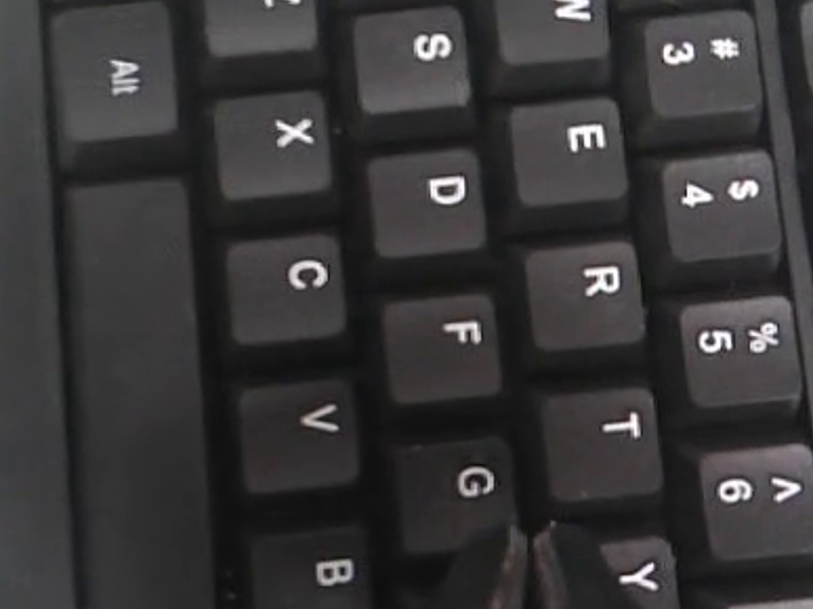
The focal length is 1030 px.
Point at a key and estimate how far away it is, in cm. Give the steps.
Pixel: (112, 55)
Endpoints: (107, 9), (123, 172)
Size in pixels = √((123 - 107)² + (172 - 9)²) = 164 px
Real size ≈ 2.1 cm
Depth = focal length × real size / size in pixels = 1030 × 2.1 / 164 = 13.2 cm
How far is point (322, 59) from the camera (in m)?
0.134
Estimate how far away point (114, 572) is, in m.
0.127
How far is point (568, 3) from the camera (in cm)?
13.4
